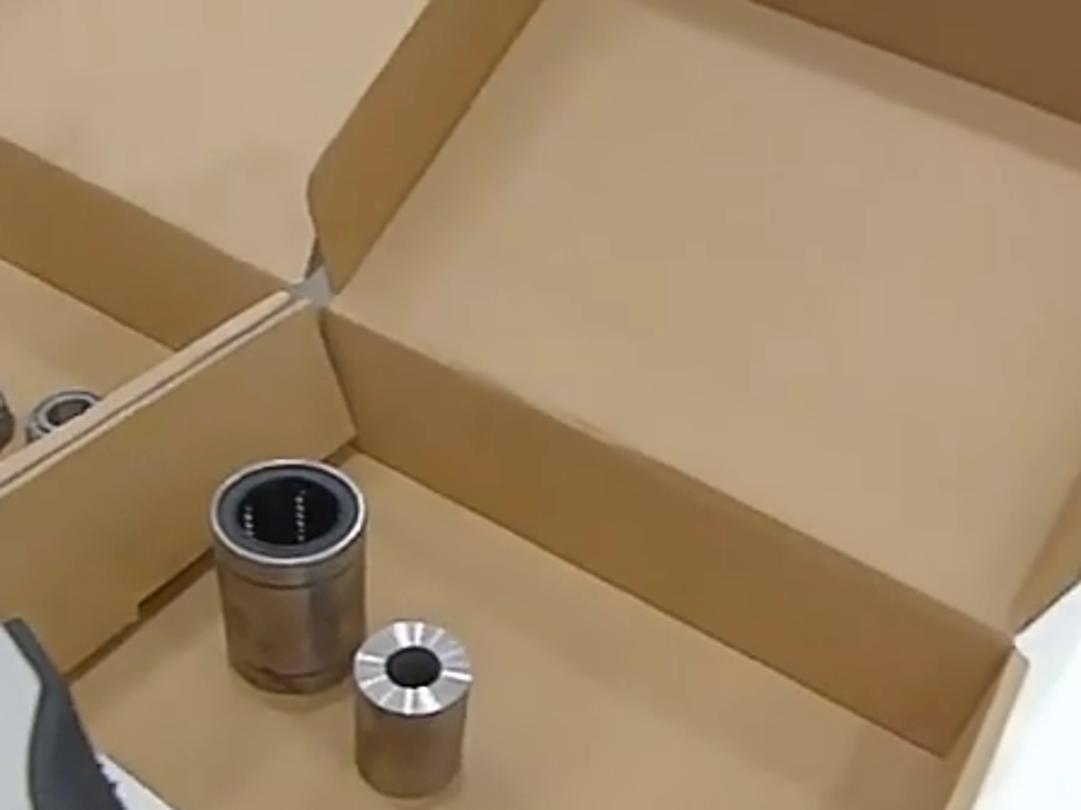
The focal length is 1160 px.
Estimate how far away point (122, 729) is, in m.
0.403
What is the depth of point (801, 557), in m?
0.430
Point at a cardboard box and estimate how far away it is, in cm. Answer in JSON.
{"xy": [733, 366], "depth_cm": 44.5}
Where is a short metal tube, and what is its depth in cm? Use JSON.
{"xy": [291, 516], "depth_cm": 40.6}
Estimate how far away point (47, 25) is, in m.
0.572
